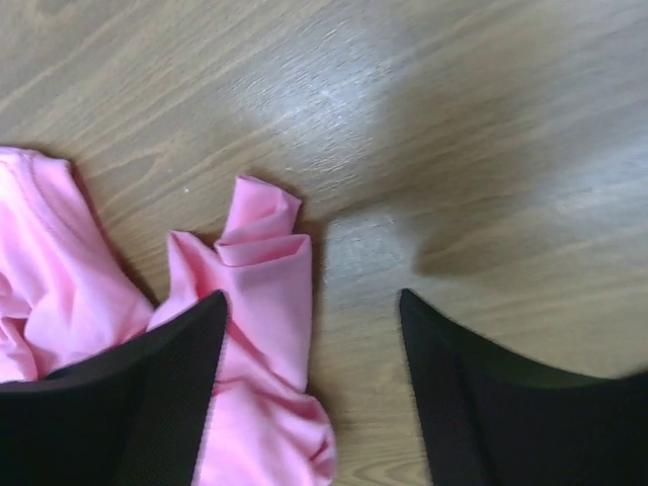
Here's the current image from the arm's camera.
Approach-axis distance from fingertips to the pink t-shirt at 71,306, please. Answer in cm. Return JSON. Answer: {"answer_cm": 3.9}
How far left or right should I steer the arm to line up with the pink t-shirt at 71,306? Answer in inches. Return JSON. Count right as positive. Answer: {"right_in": -5.5}
